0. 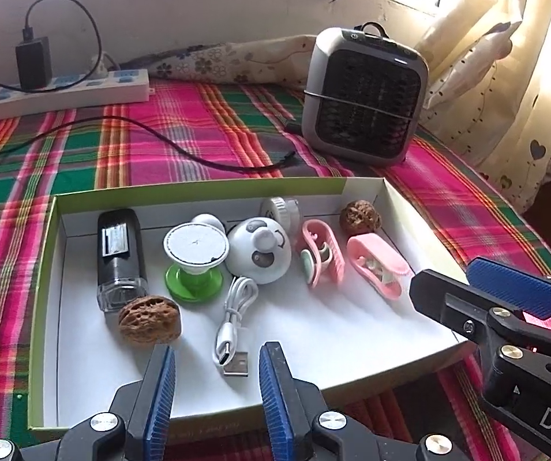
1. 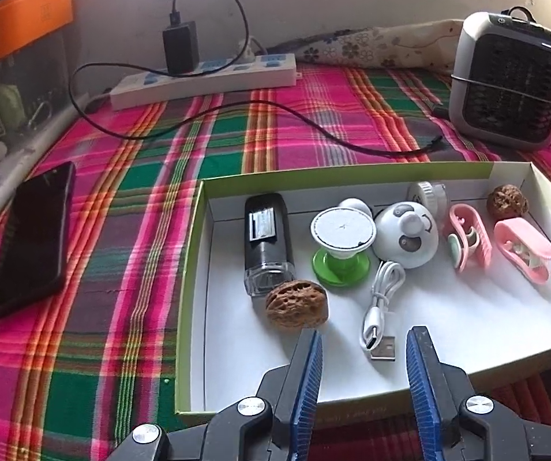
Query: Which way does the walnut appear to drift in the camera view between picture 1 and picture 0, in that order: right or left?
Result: Left.
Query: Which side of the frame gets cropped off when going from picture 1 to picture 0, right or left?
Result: Left.
